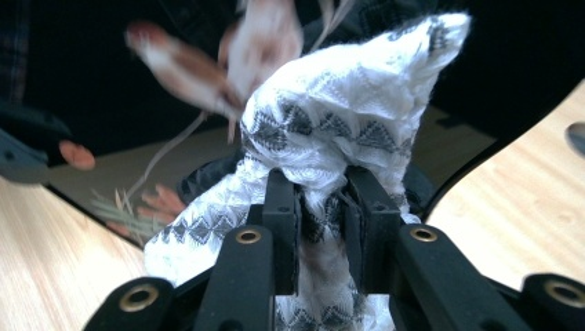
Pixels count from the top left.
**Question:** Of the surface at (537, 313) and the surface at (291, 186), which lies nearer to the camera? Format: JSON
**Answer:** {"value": "surface at (537, 313)"}

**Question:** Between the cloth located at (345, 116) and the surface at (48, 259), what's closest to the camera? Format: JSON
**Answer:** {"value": "cloth located at (345, 116)"}

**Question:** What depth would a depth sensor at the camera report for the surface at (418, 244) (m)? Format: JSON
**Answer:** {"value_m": 0.064}

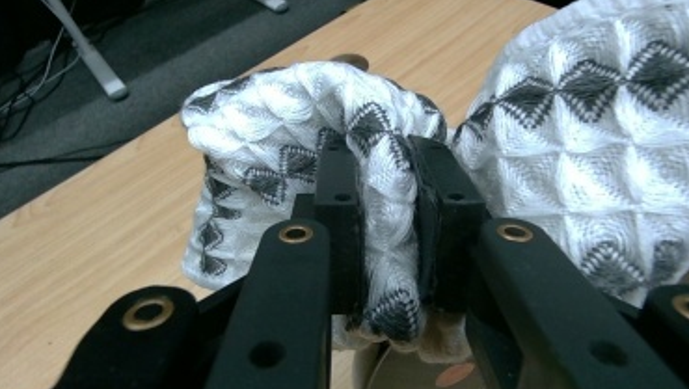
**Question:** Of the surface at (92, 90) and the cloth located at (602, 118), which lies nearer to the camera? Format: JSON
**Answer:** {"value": "cloth located at (602, 118)"}

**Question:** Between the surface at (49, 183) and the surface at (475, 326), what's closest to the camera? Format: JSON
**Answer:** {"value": "surface at (475, 326)"}

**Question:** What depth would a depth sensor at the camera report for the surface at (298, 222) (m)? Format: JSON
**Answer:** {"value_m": 0.078}

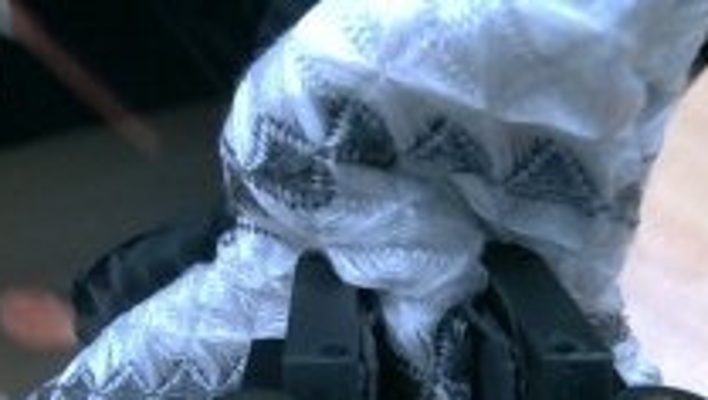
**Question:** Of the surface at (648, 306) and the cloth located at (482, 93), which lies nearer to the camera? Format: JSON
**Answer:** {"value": "cloth located at (482, 93)"}

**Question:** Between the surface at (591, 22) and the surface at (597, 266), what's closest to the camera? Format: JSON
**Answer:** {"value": "surface at (591, 22)"}

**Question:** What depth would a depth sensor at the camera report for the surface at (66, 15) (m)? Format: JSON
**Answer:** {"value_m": 0.090}

